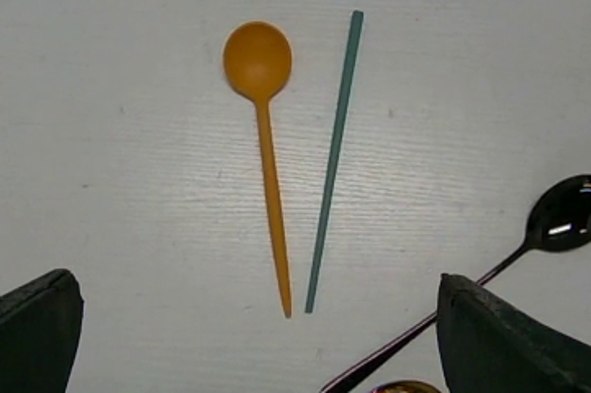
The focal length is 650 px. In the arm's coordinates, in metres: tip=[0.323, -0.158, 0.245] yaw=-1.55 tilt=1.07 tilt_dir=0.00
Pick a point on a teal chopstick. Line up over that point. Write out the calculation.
Teal chopstick: pixel (359, 15)
Spot straight below the gripper: (257, 314)
Error right in the image ≈ 0.062 m
Error up in the image ≈ 0.186 m
Image right, in the arm's axes = (cos(yaw), sin(yaw)) = (cos(-1.55), sin(-1.55)) = (0.021, -1.000)
Image up, in the arm's axes = (-sin(yaw), cos(yaw)) = (1.000, 0.021)
Move = error right × image right + error up × image up = 0.062 × (0.021, -1.000) + 0.186 × (1.000, 0.021) = (0.187, -0.058) m
New position = tip + move = (0.323, -0.158) + (0.187, -0.058) = (0.510, -0.216) m
Length of the move = √(0.187² + (-0.058)²) = 0.196 m
Lined up already (within 0.02 m)? 0.196 ≥ 0.02, so no
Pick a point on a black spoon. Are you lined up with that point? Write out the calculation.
Black spoon: pixel (577, 208)
Spot straight below the gripper: (257, 314)
Error right in the image ≈ 0.184 m
Error up in the image ≈ 0.061 m
Image right, in the arm's axes = (cos(yaw), sin(yaw)) = (cos(-1.55), sin(-1.55)) = (0.021, -1.000)
Image up, in the arm's axes = (-sin(yaw), cos(yaw)) = (1.000, 0.021)
Move = error right × image right + error up × image up = 0.184 × (0.021, -1.000) + 0.061 × (1.000, 0.021) = (0.065, -0.183) m
New position = tip + move = (0.323, -0.158) + (0.065, -0.183) = (0.388, -0.341) m
Length of the move = √(0.065² + (-0.183)²) = 0.194 m
Lined up (within 0.02 m)? 0.194 ≥ 0.02, so no
